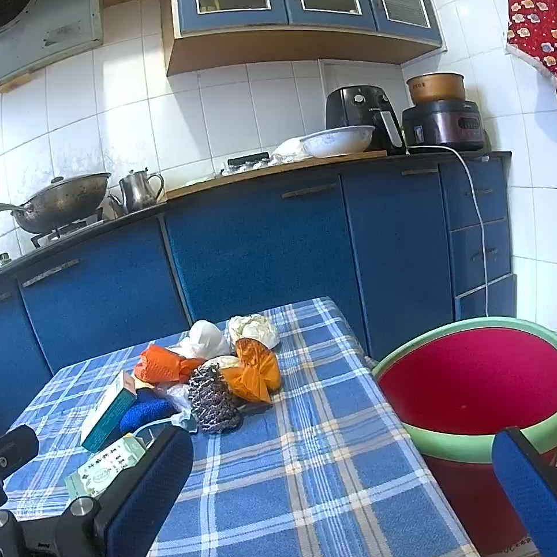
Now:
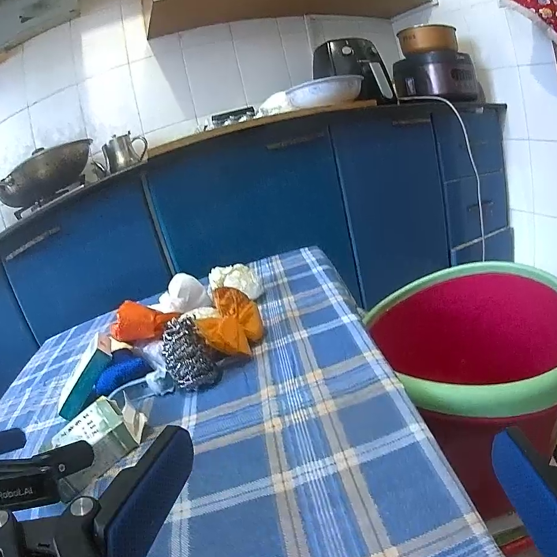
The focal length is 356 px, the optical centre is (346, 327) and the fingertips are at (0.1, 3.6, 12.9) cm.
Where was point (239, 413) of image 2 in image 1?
[261, 456]
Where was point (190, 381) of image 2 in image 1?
[214, 425]
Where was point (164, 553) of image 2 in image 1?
out of view
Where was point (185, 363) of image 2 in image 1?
[210, 409]
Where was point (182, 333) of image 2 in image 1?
[208, 380]
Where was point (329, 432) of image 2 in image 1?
[344, 476]
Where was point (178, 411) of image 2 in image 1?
[203, 452]
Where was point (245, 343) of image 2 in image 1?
[265, 391]
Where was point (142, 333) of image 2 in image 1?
[168, 377]
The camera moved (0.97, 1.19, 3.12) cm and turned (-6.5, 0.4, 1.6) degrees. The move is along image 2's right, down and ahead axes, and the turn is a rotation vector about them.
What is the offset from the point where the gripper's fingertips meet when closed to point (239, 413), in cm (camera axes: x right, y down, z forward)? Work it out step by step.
In image 1: (261, 456)
Lens distortion: small
Corrected for the turn = (261, 456) rotated by (6.5, -0.4, -1.6) degrees = (264, 414)
Shift in x = 264 - 239 = 25 px
Pixels from centre = 264 - 346 = -82 px
Depth = (focal length × move right - pixels from centre × move ahead) / shift = (356 × 0.97 - (-82) × 3.12) / 25 = (345.32 - (-255.84)) / 25 = 601.16 / 25 = 24.0 cm
Right of the camera ≈ -7.6 cm
Down from the camera ≈ 6.1 cm
Offset = (right, down, depth) - fingertips = (-7.6, 6.1, 24.0) - (0.1, 3.6, 12.9) = (-7.7, 2.5, 11.1) cm
Between the fingers? no
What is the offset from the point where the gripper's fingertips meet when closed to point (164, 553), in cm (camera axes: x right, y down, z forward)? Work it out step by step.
In image 1: out of view, so can't triangulate
Depth ≈ 15.2 cm
Right of the camera ≈ -10.3 cm
Down from the camera ≈ 12.8 cm
Offset = (right, down, depth) - fingertips = (-10.3, 12.8, 15.2) - (0.1, 3.6, 12.9) = (-10.4, 9.2, 2.3) cm
Between the fingers? no
